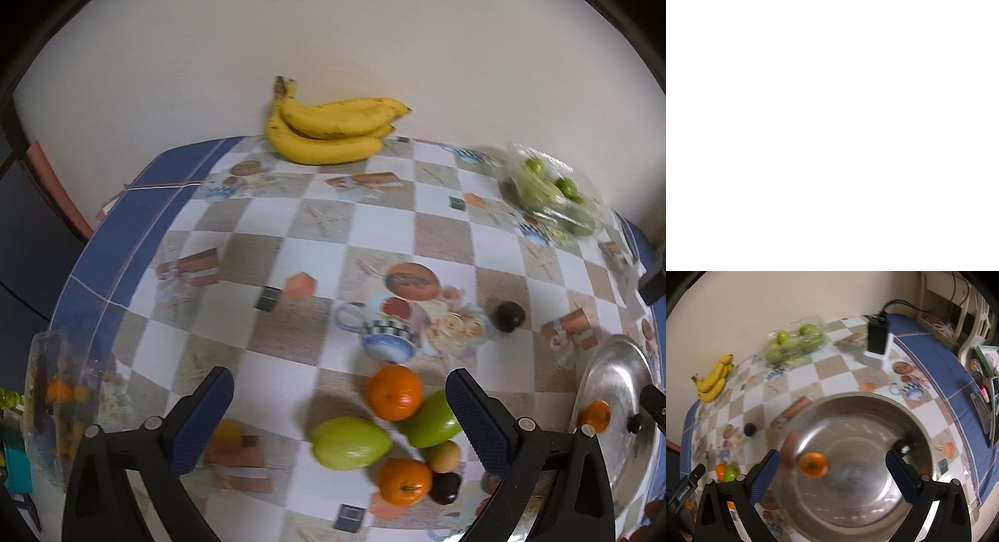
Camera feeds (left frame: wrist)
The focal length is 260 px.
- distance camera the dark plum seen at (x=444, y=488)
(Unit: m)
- About 0.129 m
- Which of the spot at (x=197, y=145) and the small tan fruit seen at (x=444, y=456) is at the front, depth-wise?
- The small tan fruit seen at (x=444, y=456)
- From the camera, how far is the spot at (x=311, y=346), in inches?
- About 8.2 in
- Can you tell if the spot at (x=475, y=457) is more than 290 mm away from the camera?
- Nope
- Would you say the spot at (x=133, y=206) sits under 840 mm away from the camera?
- Yep
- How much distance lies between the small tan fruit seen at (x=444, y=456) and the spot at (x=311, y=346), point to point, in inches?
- About 5.4 in
